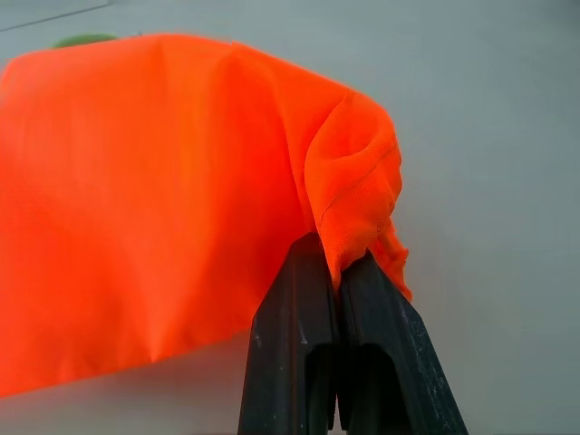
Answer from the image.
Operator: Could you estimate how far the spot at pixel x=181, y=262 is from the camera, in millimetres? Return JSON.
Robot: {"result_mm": 97}
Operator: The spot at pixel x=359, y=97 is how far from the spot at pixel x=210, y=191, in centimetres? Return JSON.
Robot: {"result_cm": 4.9}
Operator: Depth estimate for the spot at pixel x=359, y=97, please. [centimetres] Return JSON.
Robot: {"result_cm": 10.0}
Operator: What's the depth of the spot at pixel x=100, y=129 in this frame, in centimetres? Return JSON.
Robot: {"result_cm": 11.9}
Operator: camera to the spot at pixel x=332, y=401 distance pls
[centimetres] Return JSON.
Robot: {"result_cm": 6.4}
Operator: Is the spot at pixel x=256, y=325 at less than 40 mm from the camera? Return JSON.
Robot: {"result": false}
